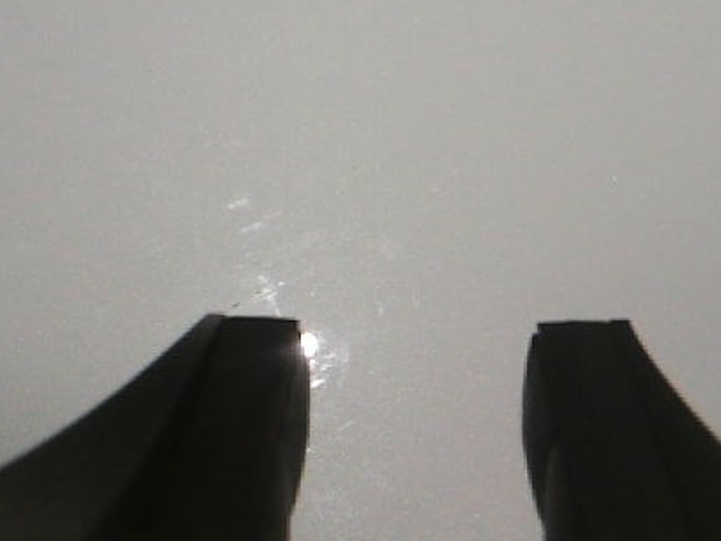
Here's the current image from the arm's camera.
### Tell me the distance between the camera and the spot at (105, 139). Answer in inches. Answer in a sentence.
The camera sees the spot at (105, 139) at a depth of 17.5 inches.

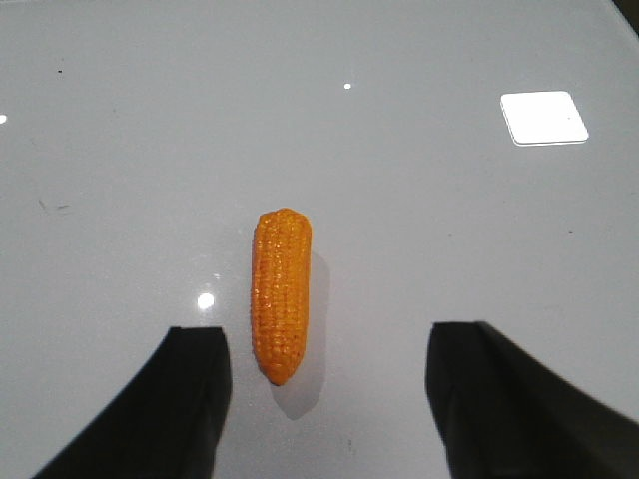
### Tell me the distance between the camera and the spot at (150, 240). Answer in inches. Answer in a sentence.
The camera sees the spot at (150, 240) at a depth of 16.8 inches.

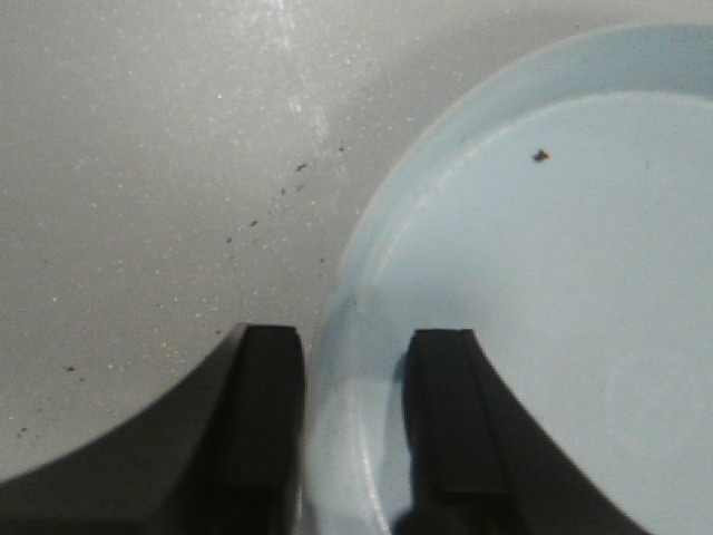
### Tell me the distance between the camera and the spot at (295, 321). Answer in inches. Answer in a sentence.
The camera sees the spot at (295, 321) at a depth of 5.1 inches.

